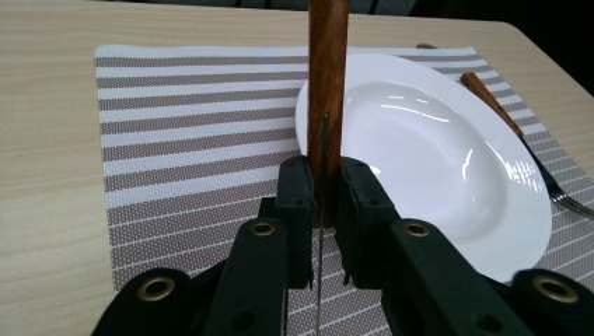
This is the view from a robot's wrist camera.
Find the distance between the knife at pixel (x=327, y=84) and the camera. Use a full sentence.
In camera coordinates, the knife at pixel (x=327, y=84) has a depth of 0.090 m.
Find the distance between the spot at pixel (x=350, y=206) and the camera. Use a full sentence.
In camera coordinates, the spot at pixel (x=350, y=206) has a depth of 0.084 m.
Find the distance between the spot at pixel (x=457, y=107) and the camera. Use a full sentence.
In camera coordinates, the spot at pixel (x=457, y=107) has a depth of 0.282 m.
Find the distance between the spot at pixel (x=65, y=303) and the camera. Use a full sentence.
In camera coordinates, the spot at pixel (x=65, y=303) has a depth of 0.151 m.
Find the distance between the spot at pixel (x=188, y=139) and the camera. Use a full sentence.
In camera coordinates, the spot at pixel (x=188, y=139) has a depth of 0.222 m.
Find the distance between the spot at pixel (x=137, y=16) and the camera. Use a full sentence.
In camera coordinates, the spot at pixel (x=137, y=16) has a depth of 0.284 m.
